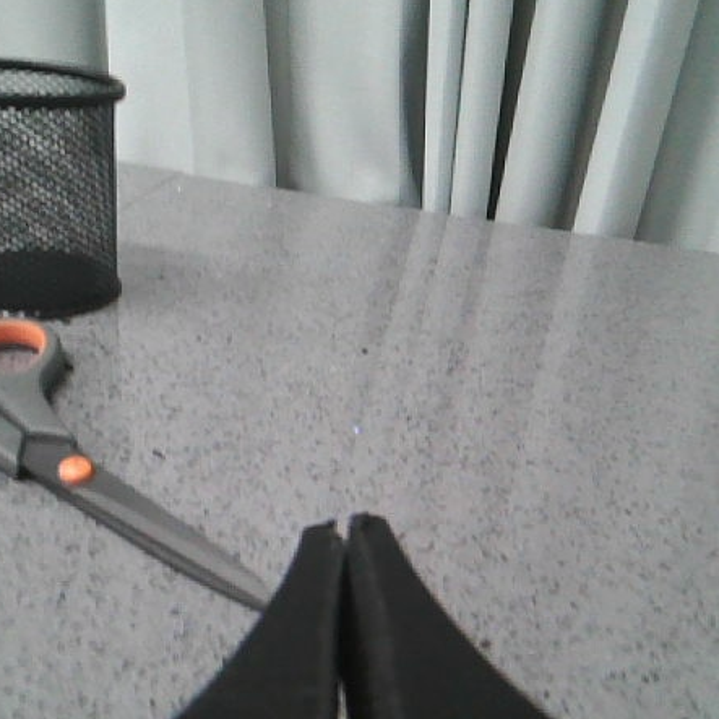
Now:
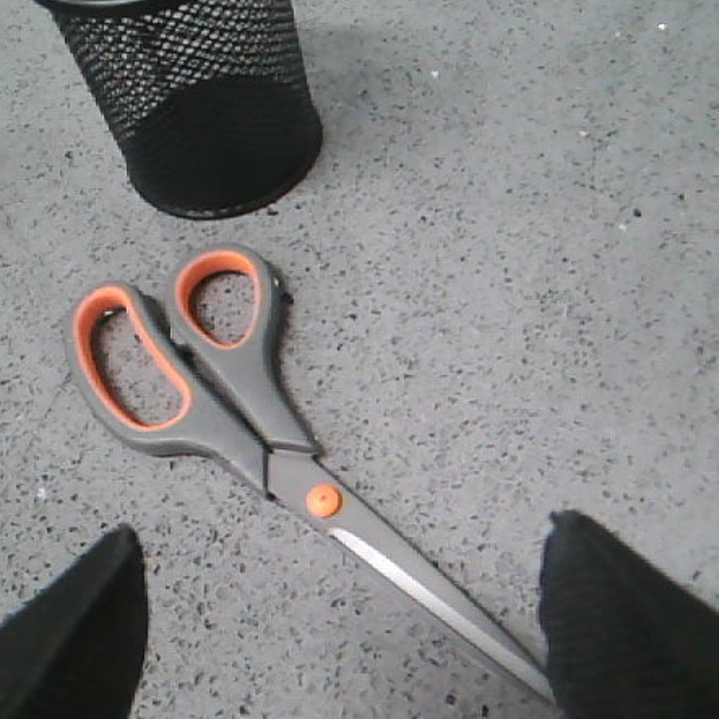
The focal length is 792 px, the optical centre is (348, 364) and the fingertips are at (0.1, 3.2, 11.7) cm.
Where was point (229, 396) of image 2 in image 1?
out of view
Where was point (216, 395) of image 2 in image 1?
out of view
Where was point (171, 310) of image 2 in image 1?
out of view
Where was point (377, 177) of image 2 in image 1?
[163, 315]
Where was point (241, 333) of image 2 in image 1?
[19, 370]
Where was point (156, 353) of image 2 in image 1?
out of view
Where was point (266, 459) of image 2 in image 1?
[24, 441]
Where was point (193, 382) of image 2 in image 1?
out of view
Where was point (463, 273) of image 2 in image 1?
[227, 367]
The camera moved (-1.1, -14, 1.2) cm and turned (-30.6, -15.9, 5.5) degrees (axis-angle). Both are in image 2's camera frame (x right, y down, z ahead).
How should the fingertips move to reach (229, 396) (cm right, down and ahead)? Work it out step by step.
Match in image 1: out of view, so can't triangulate
Estimated depth ≈ 26.2 cm
Right of the camera = (x − centre x) × depth / focal length = (229 − 348) × 26.2 / 792 = -3.9 cm
Down from the camera = (y − centre y) × depth / focal length = (396 − 364) × 26.2 / 792 = 1.1 cm
Offset = (right, down, depth) − fingertips = (-3.9, 1.1, 26.2) − (0.1, 3.2, 11.7) = (-4.0, -2.1, 14.5) cm
Between the fingers? no
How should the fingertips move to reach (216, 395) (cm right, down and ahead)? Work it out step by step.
Match in image 1: out of view, so can't triangulate
Estimated depth ≈ 26.1 cm
Right of the camera = (x − centre x) × depth / focal length = (216 − 348) × 26.1 / 792 = -4.4 cm
Down from the camera = (y − centre y) × depth / focal length = (395 − 364) × 26.1 / 792 = 1.0 cm
Offset = (right, down, depth) − fingertips = (-4.4, 1.0, 26.1) − (0.1, 3.2, 11.7) = (-4.5, -2.2, 14.4) cm
Between the fingers? no
